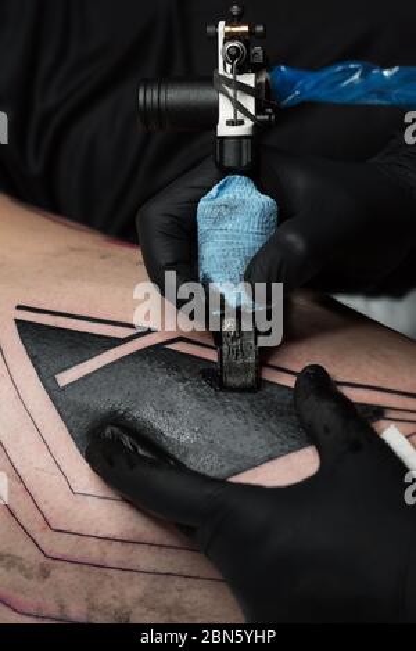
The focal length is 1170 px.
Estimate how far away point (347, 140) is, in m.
0.60
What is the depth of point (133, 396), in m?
0.50
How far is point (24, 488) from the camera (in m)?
0.48
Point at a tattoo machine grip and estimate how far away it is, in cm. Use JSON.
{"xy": [228, 268], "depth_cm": 49.8}
